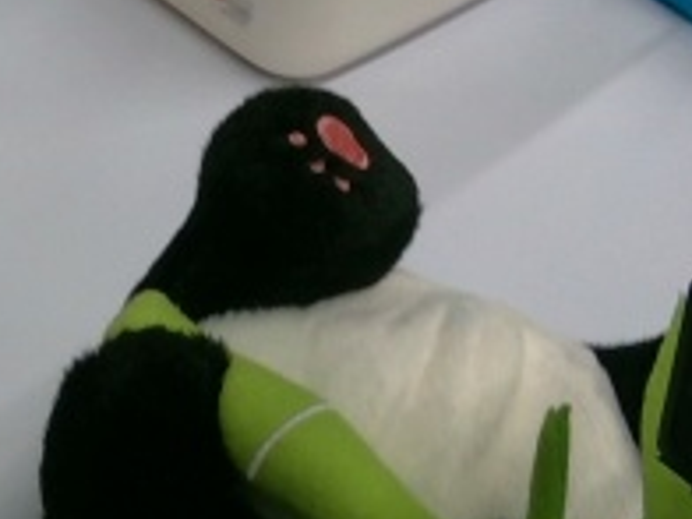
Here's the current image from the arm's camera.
Operator: Given the spot at pixel (443, 386) and the spot at pixel (315, 65), return the one farther from the camera. Answer in a sentence.
Robot: As for the spot at pixel (443, 386) and the spot at pixel (315, 65), the farther away is the spot at pixel (315, 65).
Operator: For the spot at pixel (534, 22) and the spot at pixel (40, 386), how much farther from the camera is the first in centimeters? Answer in a sentence.
Robot: Relative to the spot at pixel (40, 386), the spot at pixel (534, 22) is further back by 19.4 cm.
Operator: Report the depth difference of the spot at pixel (68, 213) with respect to the spot at pixel (319, 224). (in centimeters) Answer in a sentence.
Robot: The difference in camera distance, the spot at pixel (68, 213) minus the spot at pixel (319, 224), is 14.8 cm.
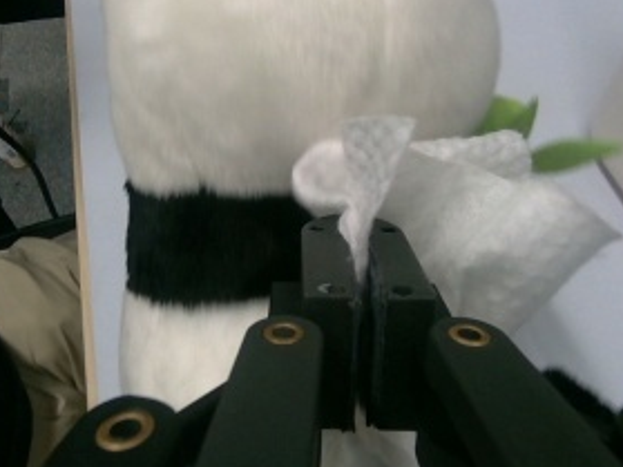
Operator: Given the spot at pixel (514, 367) and the spot at pixel (559, 90), return the one farther from the camera. Answer in a sentence.
Robot: As for the spot at pixel (514, 367) and the spot at pixel (559, 90), the farther away is the spot at pixel (559, 90).
Operator: For the spot at pixel (45, 363) and the spot at pixel (362, 461), how much farther from the camera is the first in centimeters? Answer in a sentence.
Robot: Relative to the spot at pixel (362, 461), the spot at pixel (45, 363) is further back by 28.6 cm.
Operator: Report the depth difference of the spot at pixel (148, 23) with respect to the spot at pixel (403, 416). (in centimeters) Answer in a sentence.
Robot: The difference in camera distance, the spot at pixel (148, 23) minus the spot at pixel (403, 416), is 4.8 cm.
